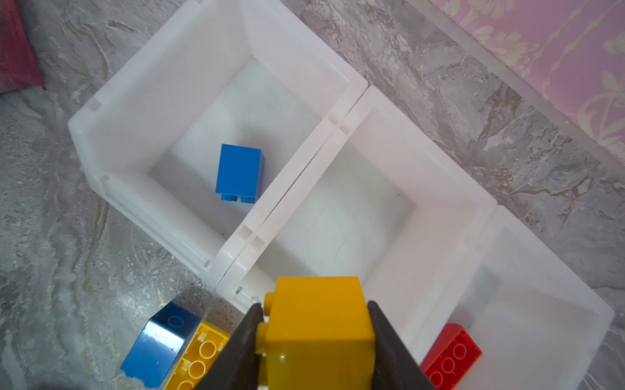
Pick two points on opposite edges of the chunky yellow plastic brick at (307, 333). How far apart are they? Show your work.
Real span: about 4.2 cm
Opposite edges: (256, 333), (374, 333)
Span in pixels = 374 - 256 = 118 px
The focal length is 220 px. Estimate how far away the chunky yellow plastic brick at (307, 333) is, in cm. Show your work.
Distance = focal length * real span / span in pixels = 220 * 4.2 / 118 = 7.8 cm
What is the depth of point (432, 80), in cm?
24.5
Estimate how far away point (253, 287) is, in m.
0.170
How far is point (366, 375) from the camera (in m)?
0.075
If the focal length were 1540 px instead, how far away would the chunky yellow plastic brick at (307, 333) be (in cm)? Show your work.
Distance = focal length * real span / span in pixels = 1540 * 4.2 / 118 = 54.8 cm
